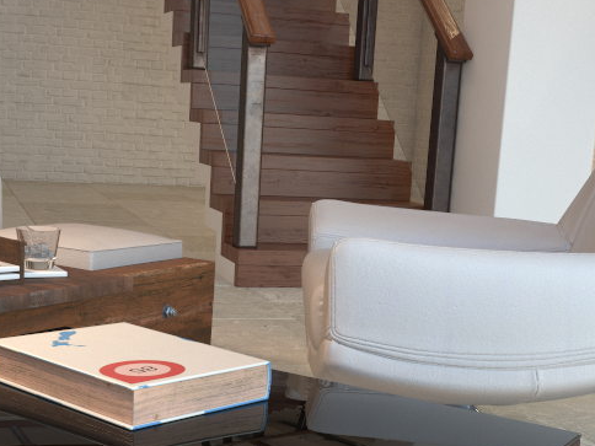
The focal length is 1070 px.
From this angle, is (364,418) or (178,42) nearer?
(364,418)

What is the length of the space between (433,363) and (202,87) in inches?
145

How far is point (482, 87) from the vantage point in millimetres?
4637

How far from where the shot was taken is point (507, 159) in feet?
14.7

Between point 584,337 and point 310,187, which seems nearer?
point 584,337

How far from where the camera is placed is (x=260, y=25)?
14.7 feet

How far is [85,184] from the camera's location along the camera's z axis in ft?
31.1

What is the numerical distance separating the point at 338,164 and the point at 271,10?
1.26 metres

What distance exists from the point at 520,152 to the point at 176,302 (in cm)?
228

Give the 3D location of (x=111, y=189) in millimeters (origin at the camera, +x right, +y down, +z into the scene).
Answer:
(-1573, -271, 9128)

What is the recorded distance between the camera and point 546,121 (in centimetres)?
452

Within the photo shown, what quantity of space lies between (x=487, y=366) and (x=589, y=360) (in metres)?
0.21

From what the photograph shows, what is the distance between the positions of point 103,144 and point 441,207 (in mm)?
5493

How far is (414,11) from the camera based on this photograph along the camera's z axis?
519 cm

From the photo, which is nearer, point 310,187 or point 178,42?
point 310,187

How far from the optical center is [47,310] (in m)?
2.26

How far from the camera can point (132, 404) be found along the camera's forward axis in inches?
52.3

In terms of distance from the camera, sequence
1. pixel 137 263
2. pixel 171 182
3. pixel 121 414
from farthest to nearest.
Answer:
1. pixel 171 182
2. pixel 137 263
3. pixel 121 414

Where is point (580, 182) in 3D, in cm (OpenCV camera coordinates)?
(121, -17, 461)

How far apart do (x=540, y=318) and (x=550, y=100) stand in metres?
2.71

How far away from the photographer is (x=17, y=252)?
6.88 feet

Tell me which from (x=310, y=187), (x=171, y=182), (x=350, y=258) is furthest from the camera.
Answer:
(x=171, y=182)

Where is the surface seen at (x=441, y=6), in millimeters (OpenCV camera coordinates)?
(651, -966, 4947)
